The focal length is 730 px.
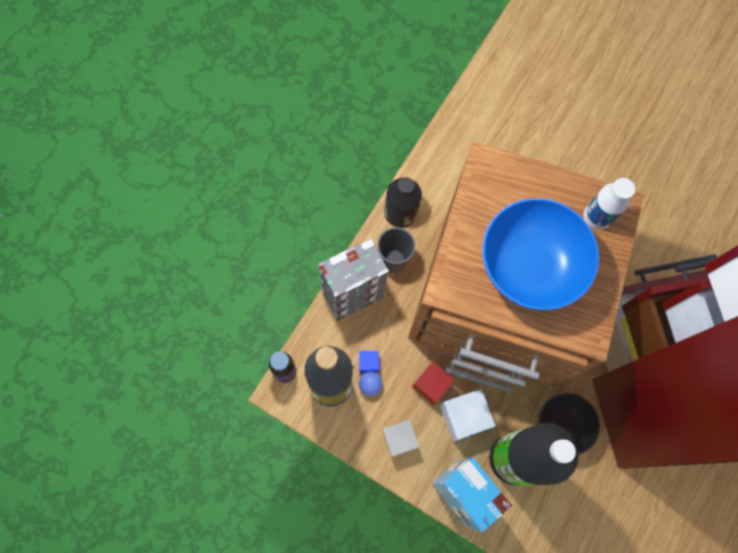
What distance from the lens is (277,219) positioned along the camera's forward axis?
212.9 cm

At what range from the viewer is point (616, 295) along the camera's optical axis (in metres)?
1.093

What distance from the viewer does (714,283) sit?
0.919 m

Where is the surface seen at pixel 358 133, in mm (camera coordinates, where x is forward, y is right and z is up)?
(2214, -33, 437)

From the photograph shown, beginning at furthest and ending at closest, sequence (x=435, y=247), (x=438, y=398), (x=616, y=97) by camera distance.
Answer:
1. (x=616, y=97)
2. (x=435, y=247)
3. (x=438, y=398)

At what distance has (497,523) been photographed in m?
1.256

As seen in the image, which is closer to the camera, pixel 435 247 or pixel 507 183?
pixel 507 183

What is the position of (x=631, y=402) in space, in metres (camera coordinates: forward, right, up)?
(1.175, 0.424, -0.204)

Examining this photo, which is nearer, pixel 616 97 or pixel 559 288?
pixel 559 288

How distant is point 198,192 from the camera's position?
2.145 meters

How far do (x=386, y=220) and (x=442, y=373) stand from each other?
1.054ft

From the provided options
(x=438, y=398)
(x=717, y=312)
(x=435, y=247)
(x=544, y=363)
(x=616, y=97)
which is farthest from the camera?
(x=616, y=97)

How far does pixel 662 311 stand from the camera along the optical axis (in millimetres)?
1202

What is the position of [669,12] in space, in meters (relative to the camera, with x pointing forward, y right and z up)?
(1.554, 0.642, 0.566)

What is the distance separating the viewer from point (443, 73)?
227.9cm

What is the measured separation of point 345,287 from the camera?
1.175 meters

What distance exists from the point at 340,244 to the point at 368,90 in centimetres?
51.2

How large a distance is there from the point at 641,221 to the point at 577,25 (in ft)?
1.476

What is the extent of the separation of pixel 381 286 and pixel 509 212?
0.283 m

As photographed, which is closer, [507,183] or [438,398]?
[507,183]

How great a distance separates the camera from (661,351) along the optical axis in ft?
3.402

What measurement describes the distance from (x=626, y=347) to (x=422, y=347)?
13.81 inches

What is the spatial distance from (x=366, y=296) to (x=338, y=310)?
5.4cm
